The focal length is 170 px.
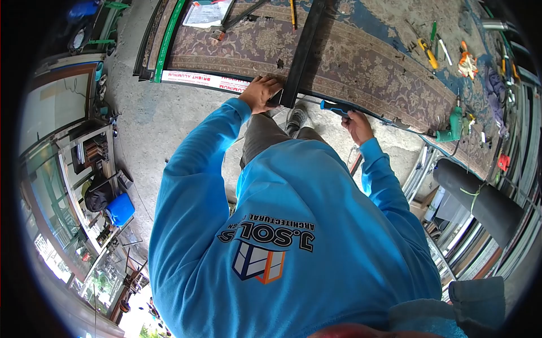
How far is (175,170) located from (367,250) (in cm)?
31.2

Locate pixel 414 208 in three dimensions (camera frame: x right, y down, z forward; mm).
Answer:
(1491, 504, 1598)

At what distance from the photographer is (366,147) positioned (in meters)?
0.46

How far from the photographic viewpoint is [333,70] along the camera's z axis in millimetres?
442

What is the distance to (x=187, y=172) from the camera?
266mm

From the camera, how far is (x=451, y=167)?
107.4 cm

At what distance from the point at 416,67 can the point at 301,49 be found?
0.42m

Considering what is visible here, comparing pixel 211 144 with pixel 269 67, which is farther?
pixel 269 67

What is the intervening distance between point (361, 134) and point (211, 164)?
15.43 inches

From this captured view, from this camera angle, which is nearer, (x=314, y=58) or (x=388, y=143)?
(x=314, y=58)

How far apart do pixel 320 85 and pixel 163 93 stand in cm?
139.8

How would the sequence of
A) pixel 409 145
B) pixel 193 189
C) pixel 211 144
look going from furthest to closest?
pixel 409 145, pixel 211 144, pixel 193 189

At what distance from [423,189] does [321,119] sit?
4.818 feet

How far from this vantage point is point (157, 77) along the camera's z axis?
0.41 metres

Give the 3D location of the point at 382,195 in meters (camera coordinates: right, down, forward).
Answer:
(0.248, 0.077, 0.398)

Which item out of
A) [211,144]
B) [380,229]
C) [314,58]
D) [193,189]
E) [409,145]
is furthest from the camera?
[409,145]

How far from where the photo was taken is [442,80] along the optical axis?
406 millimetres

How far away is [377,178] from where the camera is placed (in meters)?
0.42

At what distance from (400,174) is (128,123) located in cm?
279.0

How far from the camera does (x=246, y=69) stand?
17.57 inches

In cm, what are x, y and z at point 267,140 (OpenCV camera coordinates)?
(-6.2, -8.0, 54.9)

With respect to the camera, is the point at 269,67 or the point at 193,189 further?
the point at 269,67

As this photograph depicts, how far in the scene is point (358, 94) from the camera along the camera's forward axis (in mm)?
460
